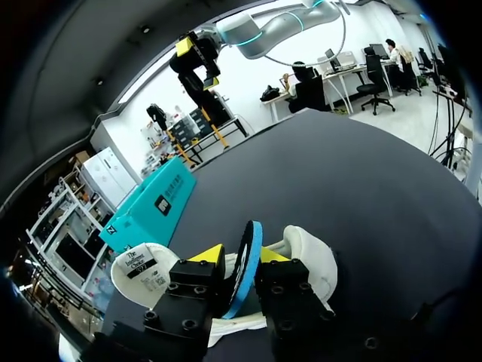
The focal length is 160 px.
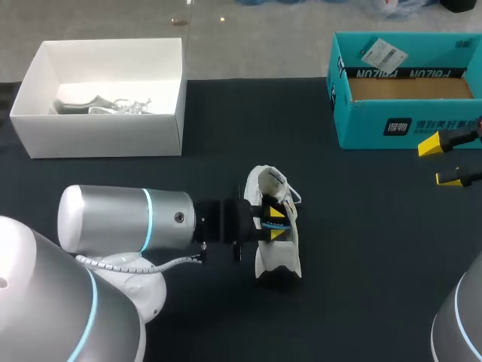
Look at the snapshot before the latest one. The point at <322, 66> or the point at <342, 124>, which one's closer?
the point at <342, 124>
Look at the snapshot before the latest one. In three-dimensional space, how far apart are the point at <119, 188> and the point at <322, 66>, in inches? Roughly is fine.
Straight line: 181 inches.
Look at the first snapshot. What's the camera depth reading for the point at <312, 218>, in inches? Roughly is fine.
Its depth is about 10 inches.
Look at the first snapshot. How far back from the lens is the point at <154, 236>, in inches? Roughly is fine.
Looks like 15 inches.
